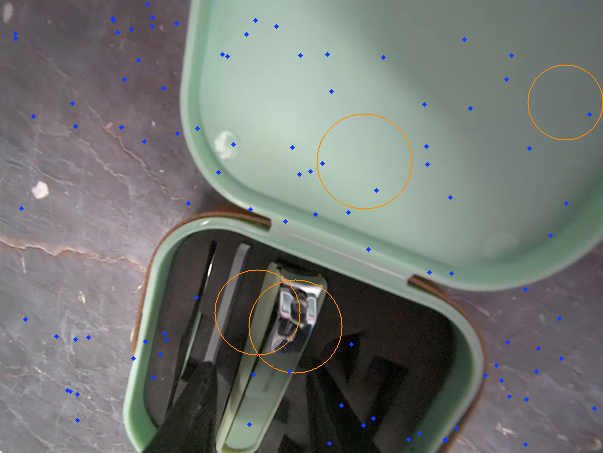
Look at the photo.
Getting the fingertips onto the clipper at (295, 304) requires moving 1.0 centimeters right, 2.6 centimeters up and 0.9 centimeters forward.
